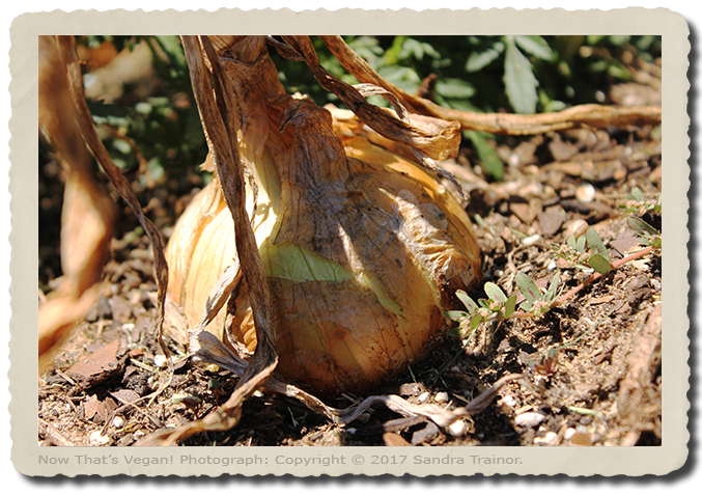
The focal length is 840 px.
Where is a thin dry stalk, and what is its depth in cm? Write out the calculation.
Location: (246, 242)
Opposite edges: (205, 36), (236, 422)
Size in pixels = √((236 - 205)² + (422 - 36)²) = 387 px
Physical size ≈ 10.2 cm
Distance from the camera = focal length × physical size / size in pixels = 840 × 10.2 / 387 = 22.1 cm
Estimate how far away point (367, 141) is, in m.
0.268
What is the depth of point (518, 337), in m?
0.239
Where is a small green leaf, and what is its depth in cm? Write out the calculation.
Location: (520, 80)
Opposite edges: (509, 36), (527, 112)
Size in pixels = √((527 - 509)² + (112 - 36)²) = 78 px
Physical size ≈ 2.9 cm
Distance from the camera = focal length × physical size / size in pixels = 840 × 2.9 / 78 = 31.2 cm
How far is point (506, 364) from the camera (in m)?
0.235
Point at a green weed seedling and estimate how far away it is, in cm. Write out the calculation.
Location: (555, 289)
Opposite edges: (451, 334), (661, 208)
Size in pixels = √((661 - 451)² + (334 - 208)²) = 245 px
Physical size ≈ 6.9 cm
Distance from the camera = focal length × physical size / size in pixels = 840 × 6.9 / 245 = 23.7 cm
